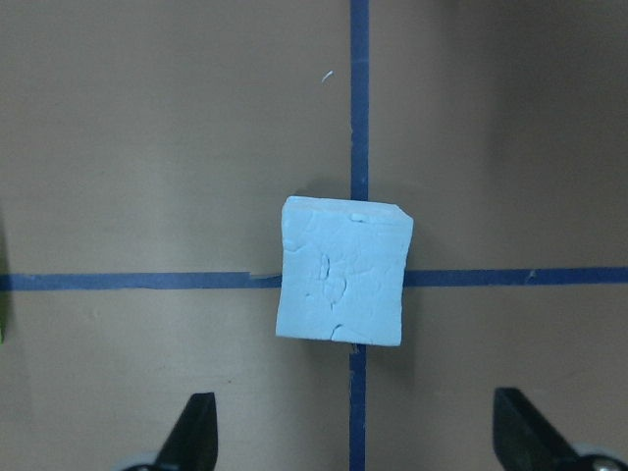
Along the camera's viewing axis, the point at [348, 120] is 0.25 m out.
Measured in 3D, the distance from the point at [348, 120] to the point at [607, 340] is 0.20 m.
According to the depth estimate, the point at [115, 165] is 0.26 m from the camera.
